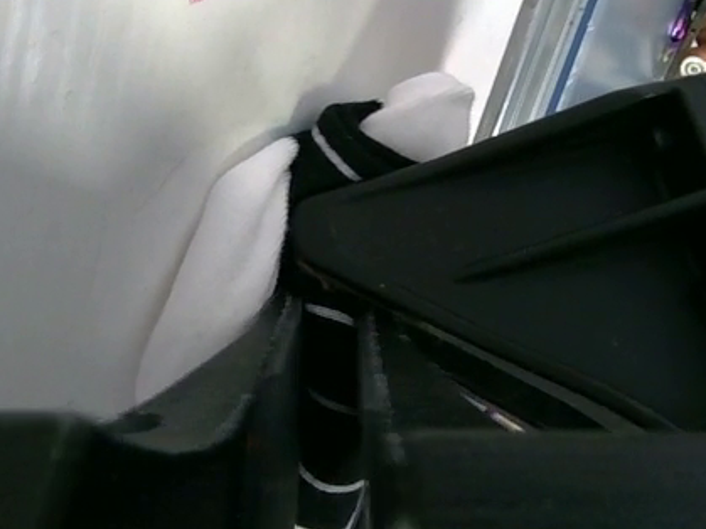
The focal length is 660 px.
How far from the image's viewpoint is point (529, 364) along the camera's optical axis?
0.379 ft

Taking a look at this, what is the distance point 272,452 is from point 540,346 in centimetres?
5.5

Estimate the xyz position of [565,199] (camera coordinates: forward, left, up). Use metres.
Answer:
(0.127, -0.041, 0.013)

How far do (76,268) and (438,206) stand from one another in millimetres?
66

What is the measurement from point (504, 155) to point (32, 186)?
0.08m

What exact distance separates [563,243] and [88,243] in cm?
8.2

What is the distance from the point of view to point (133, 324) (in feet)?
0.40

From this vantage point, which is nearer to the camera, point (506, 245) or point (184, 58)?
point (184, 58)

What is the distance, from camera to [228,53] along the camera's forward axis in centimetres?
11.1

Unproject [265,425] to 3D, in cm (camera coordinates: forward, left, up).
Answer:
(8.1, 1.0, -1.9)

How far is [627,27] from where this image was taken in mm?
379

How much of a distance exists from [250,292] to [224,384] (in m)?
0.04

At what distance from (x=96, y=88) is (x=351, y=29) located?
6.5 cm

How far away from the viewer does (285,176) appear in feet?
0.43

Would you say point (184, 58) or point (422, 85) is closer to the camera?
point (184, 58)

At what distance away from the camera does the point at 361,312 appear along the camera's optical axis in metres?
0.13

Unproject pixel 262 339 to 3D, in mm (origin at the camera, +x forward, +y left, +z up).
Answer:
(109, 15, -12)

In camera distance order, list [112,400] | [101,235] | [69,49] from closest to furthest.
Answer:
[69,49] < [101,235] < [112,400]

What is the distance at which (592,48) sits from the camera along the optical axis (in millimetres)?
318

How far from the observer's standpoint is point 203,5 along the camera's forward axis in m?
0.10

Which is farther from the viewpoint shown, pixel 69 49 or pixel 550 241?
pixel 550 241

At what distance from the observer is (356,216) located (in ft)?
0.42

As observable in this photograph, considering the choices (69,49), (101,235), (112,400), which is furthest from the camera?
(112,400)
